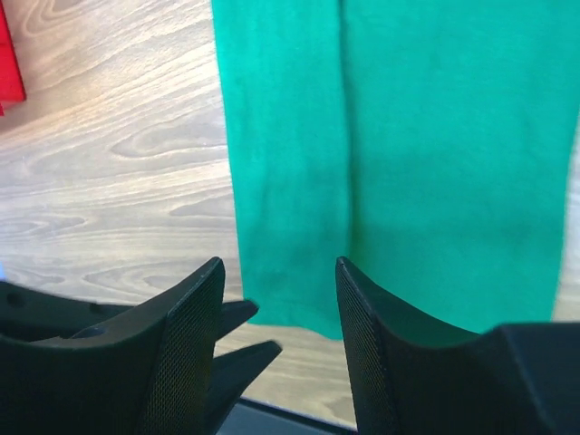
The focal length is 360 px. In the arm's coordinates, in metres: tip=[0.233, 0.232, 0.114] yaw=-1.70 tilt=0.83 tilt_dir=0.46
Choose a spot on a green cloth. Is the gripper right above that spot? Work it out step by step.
Green cloth: at (401, 129)
Spot straight below the gripper: (362, 221)
Error right in the picture ≈ 0.023 m
Error up in the picture ≈ 0.057 m
Picture right, in the arm's axes = (cos(yaw), sin(yaw)) = (cos(-1.70), sin(-1.70)) = (-0.129, -0.992)
Picture up, in the arm's axes = (-sin(yaw), cos(yaw)) = (0.992, -0.129)
Move = error right × picture right + error up × picture up = 0.023 × (-0.129, -0.992) + 0.057 × (0.992, -0.129) = (0.054, -0.030) m
Target = tip + move = (0.233, 0.232) + (0.054, -0.030) = (0.287, 0.202) m
Length of the move = √(0.054² + (-0.030)²) = 0.062 m
Lined up (within 0.02 m)? 0.062 ≥ 0.02, so no
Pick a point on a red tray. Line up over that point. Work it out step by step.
Red tray: at (13, 94)
Spot straight below the gripper: (362, 221)
Error right in the picture ≈ -0.407 m
Error up in the picture ≈ 0.110 m
Picture right, in the arm's axes = (cos(yaw), sin(yaw)) = (cos(-1.70), sin(-1.70)) = (-0.129, -0.992)
Picture up, in the arm's axes = (-sin(yaw), cos(yaw)) = (0.992, -0.129)
Move = error right × picture right + error up × picture up = -0.407 × (-0.129, -0.992) + 0.110 × (0.992, -0.129) = (0.162, 0.390) m
Target = tip + move = (0.233, 0.232) + (0.162, 0.390) = (0.395, 0.622) m
Length of the move = √(0.162² + 0.390²) = 0.422 m
Lined up already (within 0.02 m)? 0.422 ≥ 0.02, so no
